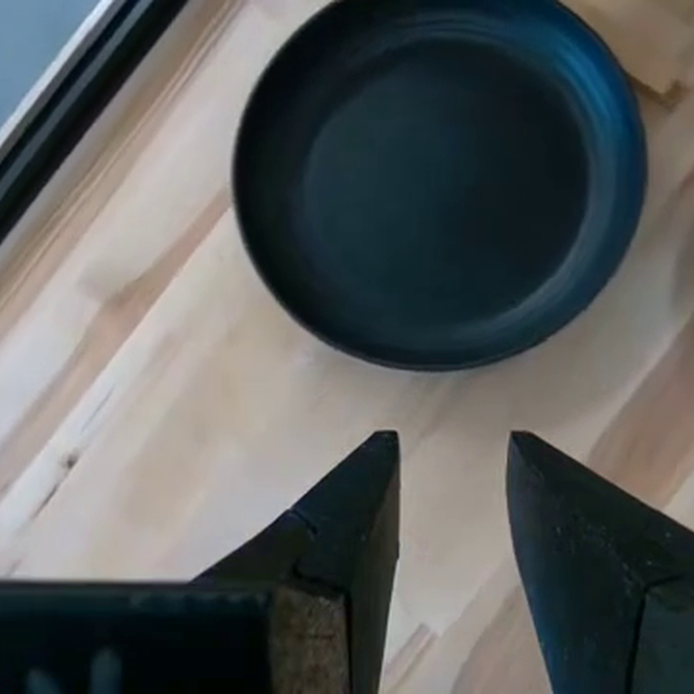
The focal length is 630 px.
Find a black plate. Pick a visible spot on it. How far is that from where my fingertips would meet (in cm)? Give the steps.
Where the fingertips would meet: pixel (461, 461), depth ≈ 11.0 cm
Black plate: pixel (438, 176), depth ≈ 31.6 cm
Ahead = object depth - fingertip depth = 31.6 - 11.0 = 20.6 cm
Right of the fingertips ≈ 0.8 cm
Down from the fingertips ≈ -10.8 cm
Distance = sqrt(ahead^2 + right^2 + down^2) = sqrt(20.6^2 + 0.8^2 + (-10.8)^2) = 23.3 cm
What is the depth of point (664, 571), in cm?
6.1
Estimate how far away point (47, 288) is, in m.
0.341
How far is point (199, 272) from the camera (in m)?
0.332
